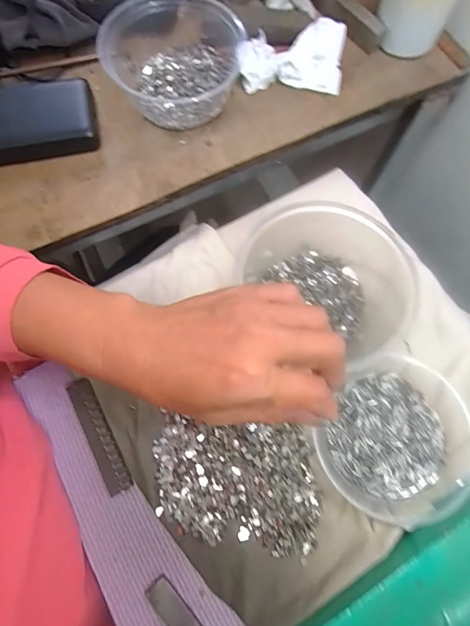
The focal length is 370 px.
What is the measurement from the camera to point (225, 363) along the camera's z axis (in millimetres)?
175

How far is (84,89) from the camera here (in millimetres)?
370

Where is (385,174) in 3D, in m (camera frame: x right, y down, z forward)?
(0.220, -0.204, 0.544)

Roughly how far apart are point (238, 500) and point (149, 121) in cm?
37.1

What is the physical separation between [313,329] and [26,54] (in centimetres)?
43.2

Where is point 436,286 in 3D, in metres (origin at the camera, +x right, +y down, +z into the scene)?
(0.203, -0.026, 0.373)

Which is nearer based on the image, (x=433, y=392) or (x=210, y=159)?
(x=433, y=392)

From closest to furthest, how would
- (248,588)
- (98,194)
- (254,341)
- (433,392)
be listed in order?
(254,341) < (248,588) < (433,392) < (98,194)

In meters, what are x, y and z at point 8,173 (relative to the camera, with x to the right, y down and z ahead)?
(-0.228, -0.141, 0.374)

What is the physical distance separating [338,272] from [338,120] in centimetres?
17.0

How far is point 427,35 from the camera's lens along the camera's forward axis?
1.327 ft

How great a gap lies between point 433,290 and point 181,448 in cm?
28.4

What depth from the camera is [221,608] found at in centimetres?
28.2

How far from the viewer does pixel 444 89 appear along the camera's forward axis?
42.1cm

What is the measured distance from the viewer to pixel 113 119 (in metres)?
0.39

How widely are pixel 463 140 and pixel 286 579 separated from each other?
537 millimetres

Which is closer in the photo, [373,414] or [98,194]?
[373,414]

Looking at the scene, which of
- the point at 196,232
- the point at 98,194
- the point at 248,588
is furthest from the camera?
the point at 196,232

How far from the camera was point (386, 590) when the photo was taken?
0.25 m

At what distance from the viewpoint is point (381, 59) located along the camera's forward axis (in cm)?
42.3

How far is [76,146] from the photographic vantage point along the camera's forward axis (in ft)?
1.21

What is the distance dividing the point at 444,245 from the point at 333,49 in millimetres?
329

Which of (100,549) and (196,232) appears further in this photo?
(196,232)
